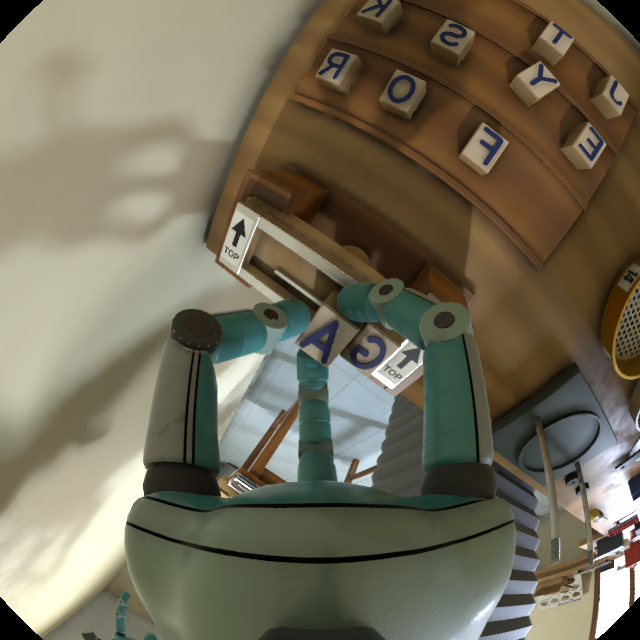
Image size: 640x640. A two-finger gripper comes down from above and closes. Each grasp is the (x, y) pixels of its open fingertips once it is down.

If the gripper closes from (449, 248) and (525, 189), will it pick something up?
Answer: No

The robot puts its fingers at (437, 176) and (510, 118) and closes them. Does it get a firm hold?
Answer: Yes

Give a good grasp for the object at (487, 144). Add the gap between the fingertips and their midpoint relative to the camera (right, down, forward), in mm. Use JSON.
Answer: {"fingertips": [[454, 133], [504, 170]], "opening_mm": 44, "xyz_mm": [113, -119, 127]}

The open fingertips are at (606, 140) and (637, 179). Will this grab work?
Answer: No

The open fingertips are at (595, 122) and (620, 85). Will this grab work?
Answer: Yes

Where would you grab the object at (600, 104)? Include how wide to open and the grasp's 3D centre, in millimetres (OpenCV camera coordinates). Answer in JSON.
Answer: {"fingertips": [[586, 78], [623, 118]], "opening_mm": 45, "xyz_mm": [223, -173, 43]}

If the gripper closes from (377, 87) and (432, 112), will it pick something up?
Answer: Yes

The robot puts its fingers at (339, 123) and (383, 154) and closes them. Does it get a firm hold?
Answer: No

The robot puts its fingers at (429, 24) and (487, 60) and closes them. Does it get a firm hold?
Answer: Yes

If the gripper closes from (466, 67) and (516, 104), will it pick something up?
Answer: No

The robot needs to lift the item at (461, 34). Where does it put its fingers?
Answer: [[426, 34], [479, 62]]

